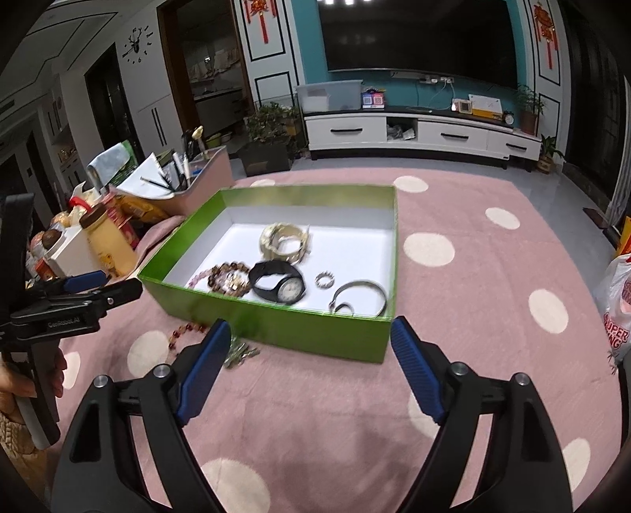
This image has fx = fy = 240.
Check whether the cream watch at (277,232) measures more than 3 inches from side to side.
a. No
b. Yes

a. No

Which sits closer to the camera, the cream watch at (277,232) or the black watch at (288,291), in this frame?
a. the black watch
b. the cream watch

a. the black watch

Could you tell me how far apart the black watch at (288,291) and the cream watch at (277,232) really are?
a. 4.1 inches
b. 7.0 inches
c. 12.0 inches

a. 4.1 inches

